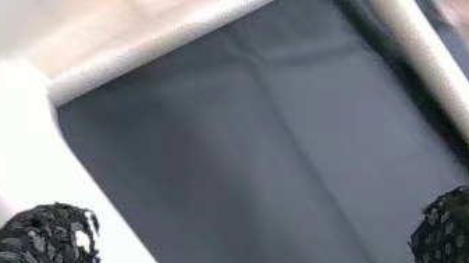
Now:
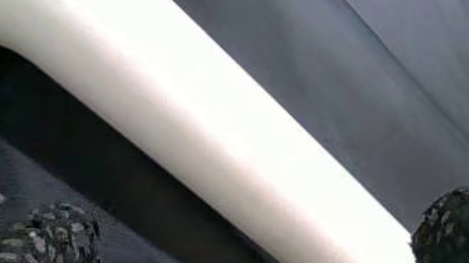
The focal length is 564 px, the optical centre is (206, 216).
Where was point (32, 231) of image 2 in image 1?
on the gripper
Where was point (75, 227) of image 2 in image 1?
on the gripper
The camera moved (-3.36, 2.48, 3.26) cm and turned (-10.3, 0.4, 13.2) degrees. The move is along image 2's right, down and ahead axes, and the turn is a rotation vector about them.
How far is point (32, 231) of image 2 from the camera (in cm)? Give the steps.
Match in image 1: it moves with the camera, so can't triangulate
Estimated depth ≈ 8.4 cm
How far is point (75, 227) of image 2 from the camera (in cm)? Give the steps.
Match in image 1: it moves with the camera, so can't triangulate
Estimated depth ≈ 9.4 cm
